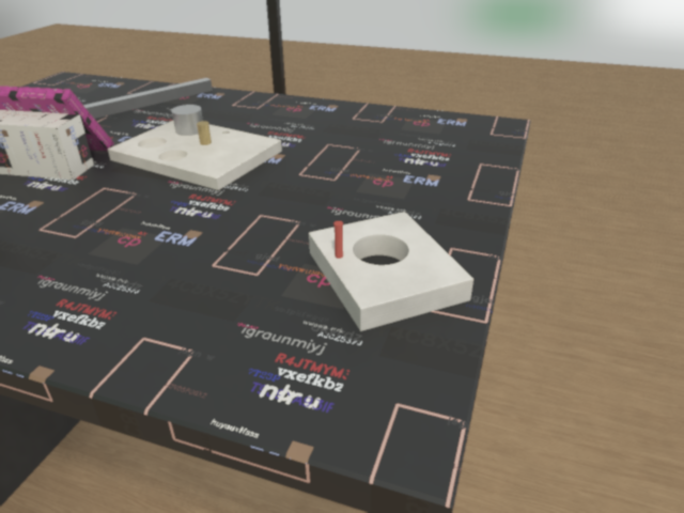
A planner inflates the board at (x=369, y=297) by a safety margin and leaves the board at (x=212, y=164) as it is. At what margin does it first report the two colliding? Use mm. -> 147 mm
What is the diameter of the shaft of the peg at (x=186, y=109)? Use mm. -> 32 mm
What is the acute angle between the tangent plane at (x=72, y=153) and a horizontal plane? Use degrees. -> 90 degrees
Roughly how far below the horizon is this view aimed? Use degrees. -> 34 degrees
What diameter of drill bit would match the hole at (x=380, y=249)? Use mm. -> 42 mm
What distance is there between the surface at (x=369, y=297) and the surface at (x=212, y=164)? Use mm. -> 273 mm
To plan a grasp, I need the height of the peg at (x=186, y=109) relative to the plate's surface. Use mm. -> 25 mm
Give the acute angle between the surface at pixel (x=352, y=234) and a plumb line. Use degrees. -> 90 degrees
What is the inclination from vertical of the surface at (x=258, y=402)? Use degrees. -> 90 degrees
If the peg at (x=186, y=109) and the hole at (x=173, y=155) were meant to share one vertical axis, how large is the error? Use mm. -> 70 mm
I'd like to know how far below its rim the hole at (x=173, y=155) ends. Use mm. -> 8 mm
